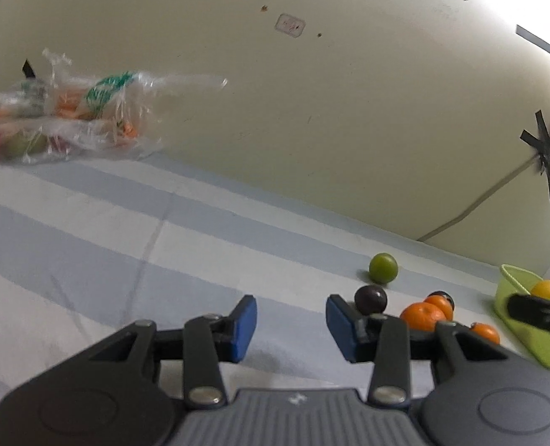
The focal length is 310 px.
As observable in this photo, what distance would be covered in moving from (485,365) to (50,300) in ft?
0.641

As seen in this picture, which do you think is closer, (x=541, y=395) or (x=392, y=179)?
(x=541, y=395)

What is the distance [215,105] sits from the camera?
37.4cm

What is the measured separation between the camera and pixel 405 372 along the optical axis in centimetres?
6.5

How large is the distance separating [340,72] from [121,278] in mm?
342

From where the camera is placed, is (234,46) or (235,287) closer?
(235,287)

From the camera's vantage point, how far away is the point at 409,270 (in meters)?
0.339

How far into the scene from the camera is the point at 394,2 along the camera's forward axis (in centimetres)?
31.2

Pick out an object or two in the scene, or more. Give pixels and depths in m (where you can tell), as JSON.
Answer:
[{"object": "clear plastic bag", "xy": [51, 119]}, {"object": "light green basket", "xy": [504, 293]}, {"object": "dark plum", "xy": [369, 298], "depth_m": 0.228}]

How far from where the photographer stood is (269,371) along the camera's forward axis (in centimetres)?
15.8

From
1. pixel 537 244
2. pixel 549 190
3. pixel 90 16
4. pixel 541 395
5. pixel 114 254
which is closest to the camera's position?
pixel 541 395

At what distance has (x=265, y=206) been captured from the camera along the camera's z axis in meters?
0.360

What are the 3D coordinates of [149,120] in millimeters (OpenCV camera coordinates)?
(-162, -131, 360)

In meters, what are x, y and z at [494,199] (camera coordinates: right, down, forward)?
(0.381, -0.043, 0.447)

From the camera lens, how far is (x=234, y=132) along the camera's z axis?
0.392m

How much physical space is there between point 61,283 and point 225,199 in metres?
0.208

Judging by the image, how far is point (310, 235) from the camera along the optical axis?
1.094 ft

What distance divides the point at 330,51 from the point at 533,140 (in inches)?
15.33
